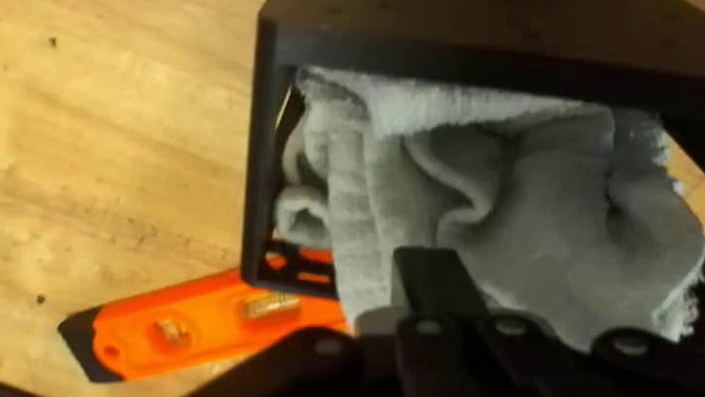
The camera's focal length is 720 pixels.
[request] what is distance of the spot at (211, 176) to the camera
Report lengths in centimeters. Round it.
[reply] 34
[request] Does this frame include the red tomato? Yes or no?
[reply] No
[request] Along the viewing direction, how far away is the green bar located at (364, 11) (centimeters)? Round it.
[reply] Green bar not found
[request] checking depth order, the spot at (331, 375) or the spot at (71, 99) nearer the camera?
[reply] spot at (331, 375)
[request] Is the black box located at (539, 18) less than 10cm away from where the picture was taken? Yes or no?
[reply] No
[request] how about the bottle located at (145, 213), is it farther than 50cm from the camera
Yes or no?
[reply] No bottle in this image
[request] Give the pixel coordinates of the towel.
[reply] (549, 204)
